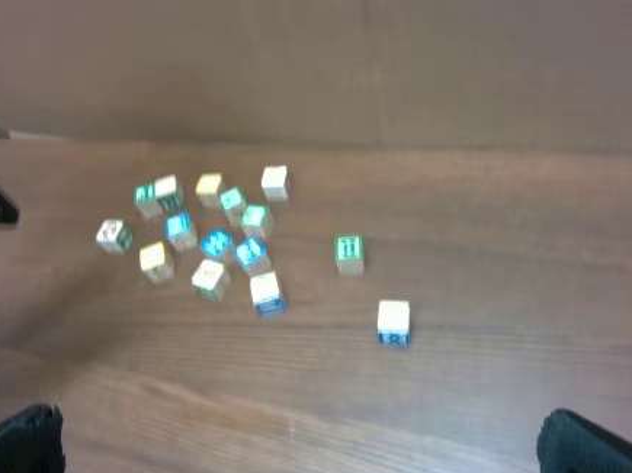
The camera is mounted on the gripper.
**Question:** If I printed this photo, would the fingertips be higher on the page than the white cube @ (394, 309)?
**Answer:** No.

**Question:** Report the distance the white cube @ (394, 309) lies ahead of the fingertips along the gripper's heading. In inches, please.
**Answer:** Roughly 13.0 inches.

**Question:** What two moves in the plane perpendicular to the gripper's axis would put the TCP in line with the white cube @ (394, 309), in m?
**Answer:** Move the gripper 0.077 meters right and 0.166 meters down.

